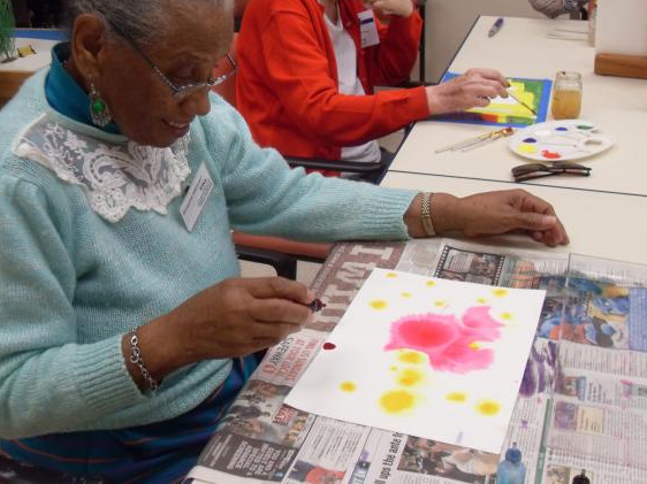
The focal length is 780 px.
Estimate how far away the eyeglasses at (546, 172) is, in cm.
159.4
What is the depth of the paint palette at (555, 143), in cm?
174.8
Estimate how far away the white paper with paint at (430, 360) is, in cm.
106.1
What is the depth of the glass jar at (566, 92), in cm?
188.1
